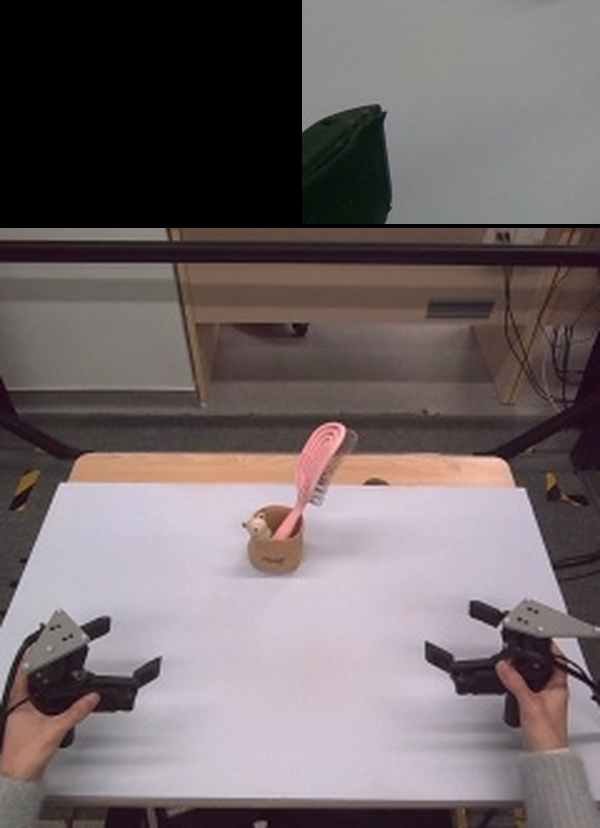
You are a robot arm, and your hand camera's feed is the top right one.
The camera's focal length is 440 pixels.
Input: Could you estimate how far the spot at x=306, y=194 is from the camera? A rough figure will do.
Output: 0.07m
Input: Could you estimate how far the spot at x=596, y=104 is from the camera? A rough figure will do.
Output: 0.20m
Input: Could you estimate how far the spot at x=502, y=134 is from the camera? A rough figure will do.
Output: 0.19m
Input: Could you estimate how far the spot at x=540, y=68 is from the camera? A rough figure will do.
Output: 0.22m
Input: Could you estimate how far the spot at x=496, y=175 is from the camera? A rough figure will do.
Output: 0.18m
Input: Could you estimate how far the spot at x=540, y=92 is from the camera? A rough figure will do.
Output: 0.21m
